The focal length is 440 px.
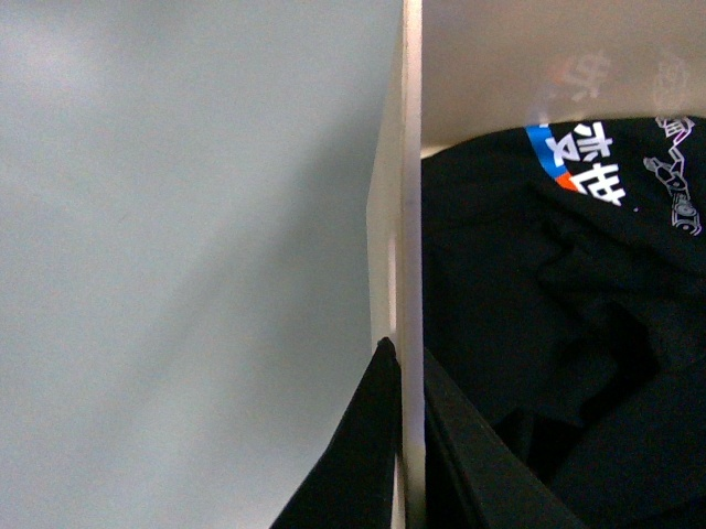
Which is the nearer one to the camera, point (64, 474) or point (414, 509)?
point (414, 509)

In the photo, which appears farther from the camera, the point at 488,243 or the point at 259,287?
the point at 259,287

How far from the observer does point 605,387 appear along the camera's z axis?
26.4cm

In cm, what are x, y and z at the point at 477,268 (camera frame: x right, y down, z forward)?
(7.8, -0.2, 27.7)

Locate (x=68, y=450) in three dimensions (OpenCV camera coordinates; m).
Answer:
(-0.216, 0.136, 0.331)

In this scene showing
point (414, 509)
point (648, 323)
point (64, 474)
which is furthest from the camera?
point (64, 474)

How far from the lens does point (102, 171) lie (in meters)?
0.369

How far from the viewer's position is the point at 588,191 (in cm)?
27.6

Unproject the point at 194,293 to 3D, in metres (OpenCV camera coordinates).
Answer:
(-0.127, 0.018, 0.353)

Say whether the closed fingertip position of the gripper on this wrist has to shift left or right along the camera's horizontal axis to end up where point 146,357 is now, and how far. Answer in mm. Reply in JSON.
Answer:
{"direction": "left", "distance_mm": 171}

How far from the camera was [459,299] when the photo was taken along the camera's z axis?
10.71 inches

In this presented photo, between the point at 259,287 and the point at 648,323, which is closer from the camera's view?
the point at 648,323

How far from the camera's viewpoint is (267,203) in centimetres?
36.7

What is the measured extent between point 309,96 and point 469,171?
0.176 metres

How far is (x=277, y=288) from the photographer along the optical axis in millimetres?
355

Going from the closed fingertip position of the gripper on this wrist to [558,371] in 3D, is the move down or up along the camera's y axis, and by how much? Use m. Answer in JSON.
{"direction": "down", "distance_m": 0.040}

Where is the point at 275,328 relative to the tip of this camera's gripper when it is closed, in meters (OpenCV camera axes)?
(-0.070, 0.025, 0.248)

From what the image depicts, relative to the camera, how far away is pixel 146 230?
0.361 m

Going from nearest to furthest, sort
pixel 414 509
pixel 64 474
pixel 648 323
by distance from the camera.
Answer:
pixel 414 509 → pixel 648 323 → pixel 64 474

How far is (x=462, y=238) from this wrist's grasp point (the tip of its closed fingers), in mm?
194

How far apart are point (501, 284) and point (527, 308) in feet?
0.070

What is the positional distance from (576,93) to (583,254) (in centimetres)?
9.5

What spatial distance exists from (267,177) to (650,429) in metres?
0.320

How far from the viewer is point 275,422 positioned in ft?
1.109

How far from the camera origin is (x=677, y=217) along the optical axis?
0.271m

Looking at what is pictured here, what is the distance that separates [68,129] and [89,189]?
0.191 feet

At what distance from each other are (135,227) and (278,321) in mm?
143
